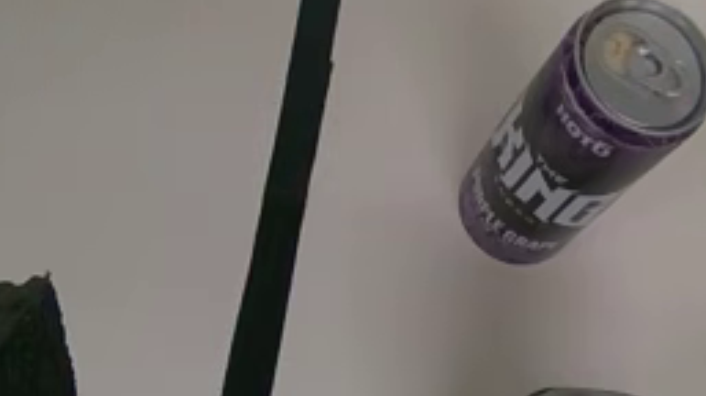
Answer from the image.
width (the can at (622, 92)): 0.053 meters
the can at (622, 92) depth: 0.372 meters
